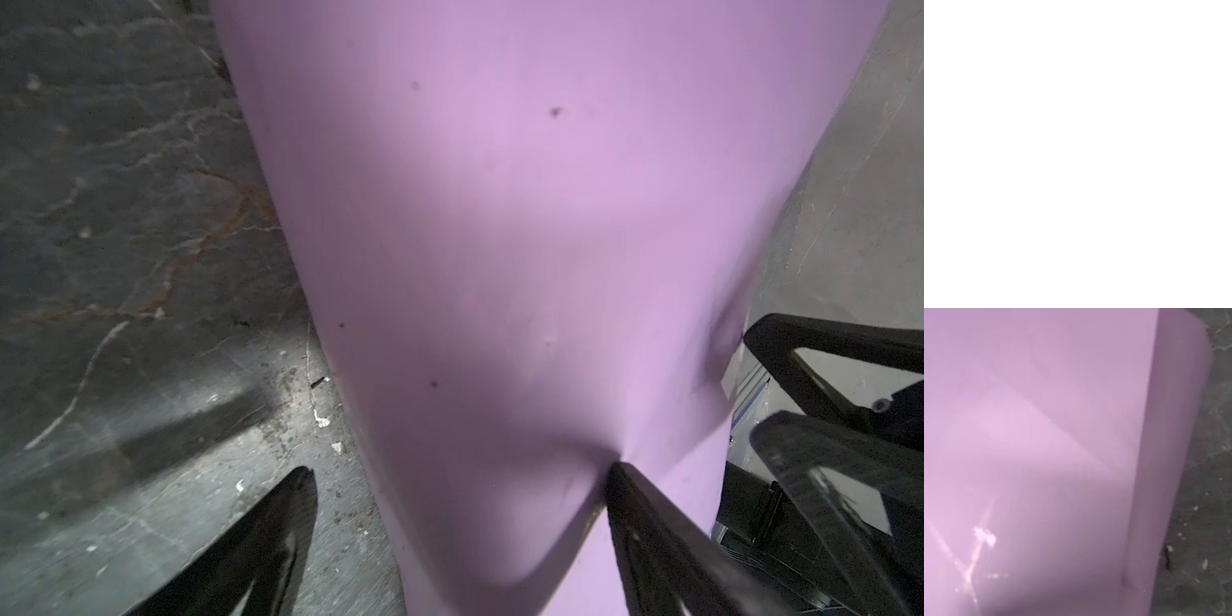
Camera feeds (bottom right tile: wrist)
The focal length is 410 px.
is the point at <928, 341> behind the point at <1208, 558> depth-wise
No
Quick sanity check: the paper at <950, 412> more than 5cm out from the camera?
Yes
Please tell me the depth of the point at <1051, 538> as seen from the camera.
10.2cm
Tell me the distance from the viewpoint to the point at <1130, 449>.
10.2cm
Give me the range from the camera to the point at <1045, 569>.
10.1cm
